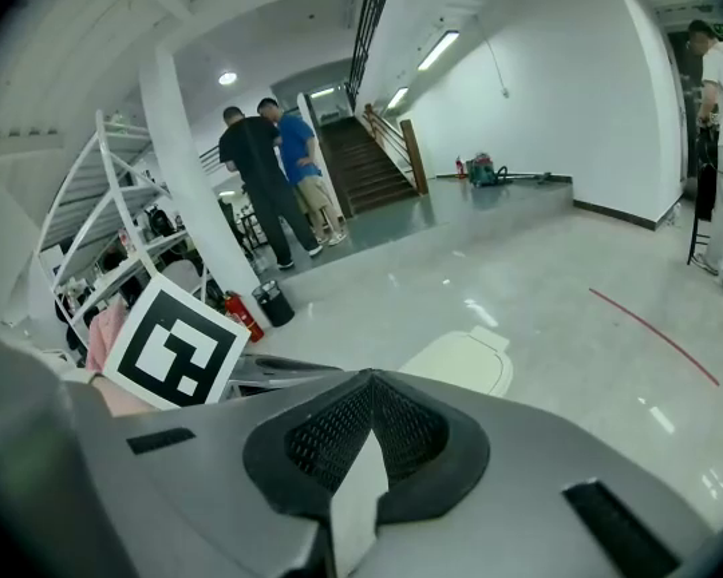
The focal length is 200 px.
For the point at column 225, row 135 versus the point at column 434, row 143, closer to the camera is the point at column 225, row 135.
The depth of the point at column 484, row 232 is 1.6 m.
Straight-line distance, the point at column 508, row 363 to the point at column 346, row 139: 5.8 m.
The distance from the camera to the point at column 230, row 305 is 1.4 m.
The camera depth at the point at column 508, row 363 is 0.4 m.
Judging by eye, the point at column 346, row 139 is 4.5 m from the camera.
Measured from the camera, the point at column 516, row 196 is 1.7 m away.
